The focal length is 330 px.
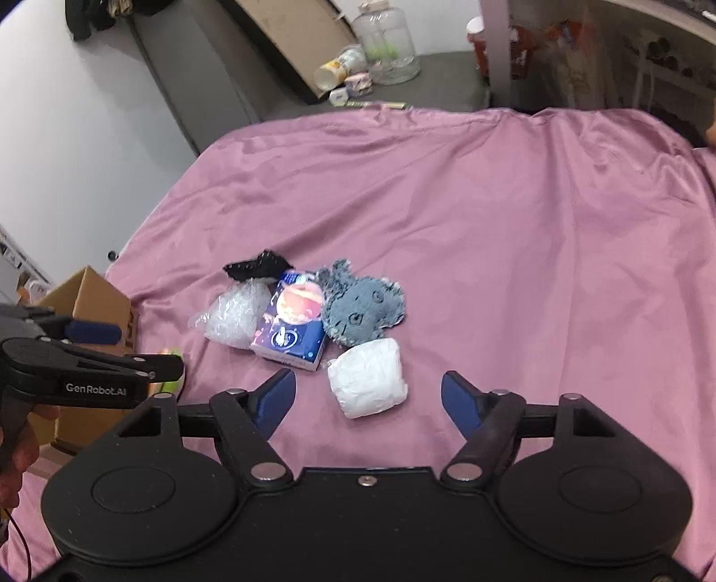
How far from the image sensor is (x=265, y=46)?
558 mm

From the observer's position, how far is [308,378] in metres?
0.24

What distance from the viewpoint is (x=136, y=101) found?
3.426 ft

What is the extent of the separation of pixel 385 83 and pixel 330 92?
125mm

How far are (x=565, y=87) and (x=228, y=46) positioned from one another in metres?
0.75

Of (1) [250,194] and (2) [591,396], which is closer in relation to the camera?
(2) [591,396]

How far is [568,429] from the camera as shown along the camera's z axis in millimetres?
67

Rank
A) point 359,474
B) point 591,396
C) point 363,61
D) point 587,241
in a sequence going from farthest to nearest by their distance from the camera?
point 363,61 > point 587,241 > point 591,396 > point 359,474

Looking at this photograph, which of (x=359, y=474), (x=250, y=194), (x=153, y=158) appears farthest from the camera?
(x=153, y=158)

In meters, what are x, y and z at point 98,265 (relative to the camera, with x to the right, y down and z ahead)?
(-1.165, -0.131, 1.100)

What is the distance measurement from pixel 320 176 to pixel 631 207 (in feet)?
1.18

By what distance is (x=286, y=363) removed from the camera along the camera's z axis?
244mm

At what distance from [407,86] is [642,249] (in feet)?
1.91

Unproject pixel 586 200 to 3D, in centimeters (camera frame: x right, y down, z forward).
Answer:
(21.3, -9.3, 26.6)

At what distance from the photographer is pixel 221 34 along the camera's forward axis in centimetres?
49.3

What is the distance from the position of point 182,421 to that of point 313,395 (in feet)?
0.51

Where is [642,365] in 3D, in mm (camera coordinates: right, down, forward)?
(203, 51, 180)

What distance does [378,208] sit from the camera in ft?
1.06

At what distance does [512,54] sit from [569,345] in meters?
0.60

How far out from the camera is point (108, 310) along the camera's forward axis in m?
0.28

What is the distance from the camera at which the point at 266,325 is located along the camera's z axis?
246mm

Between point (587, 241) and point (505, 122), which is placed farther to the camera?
point (505, 122)

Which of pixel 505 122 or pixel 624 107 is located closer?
pixel 505 122
